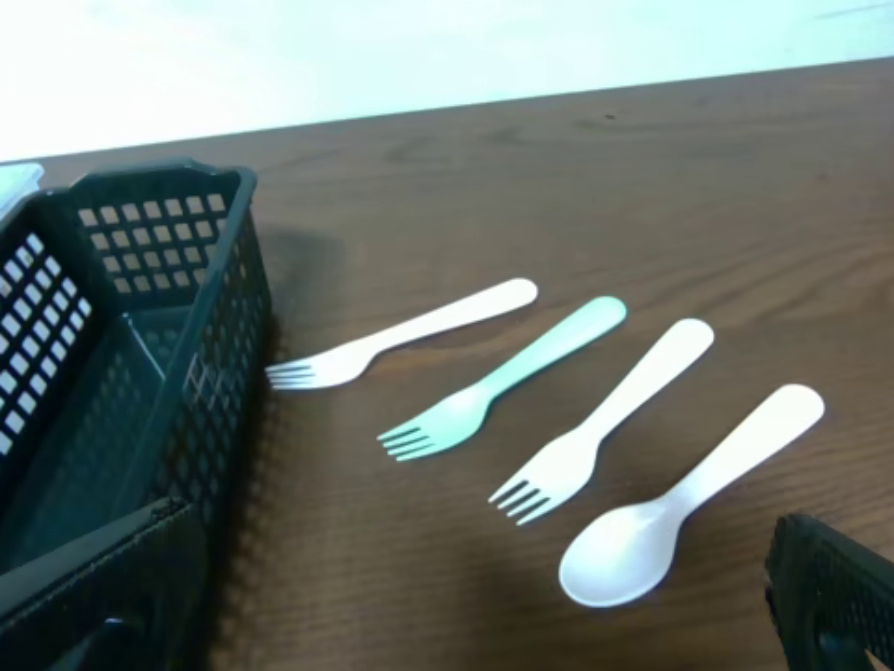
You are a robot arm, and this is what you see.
lateral gap from the jaws to the black basket at (211, 308) (centimetres):
left: 11.2
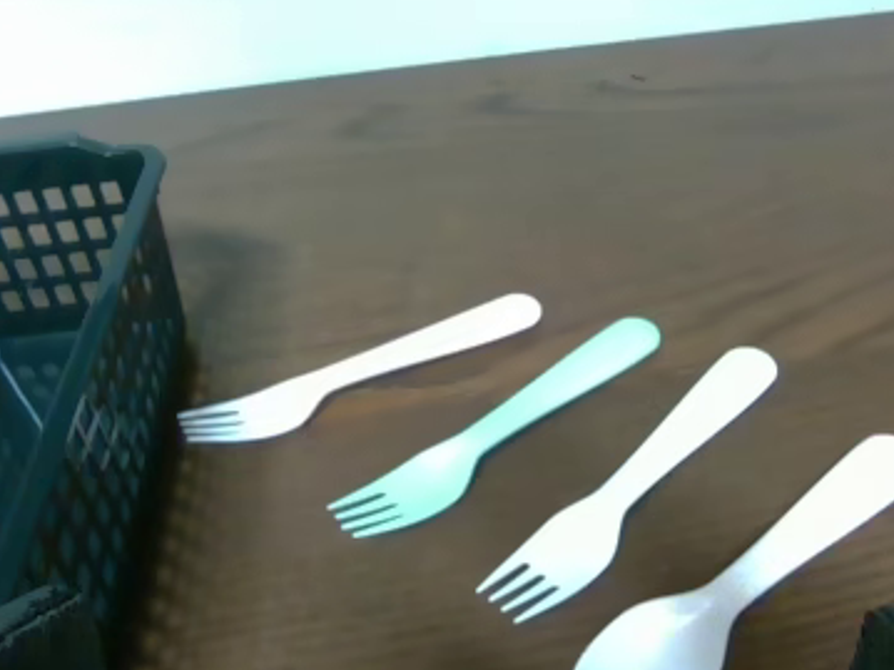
lateral gap from the jaws to the spoon (centimetres):
right: 8.4
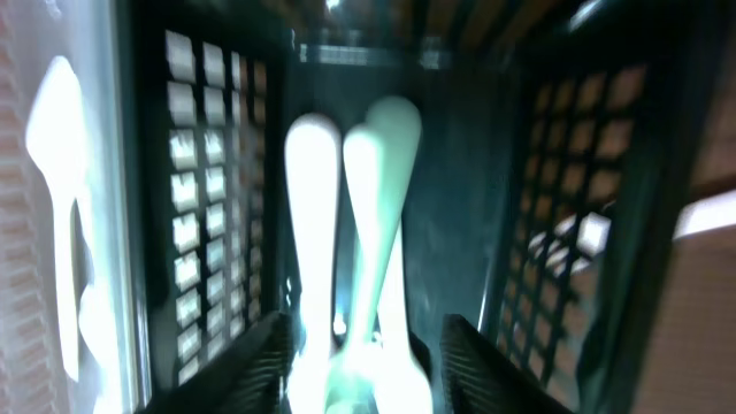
lateral gap from the jaws to the basket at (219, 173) (centimetres):
left: 4.8
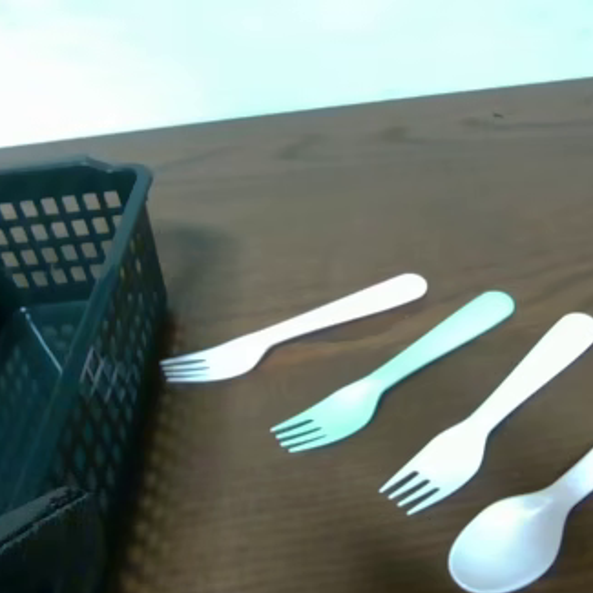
lateral gap from the jaws to the white spoon (centimetres):
right: 8.4
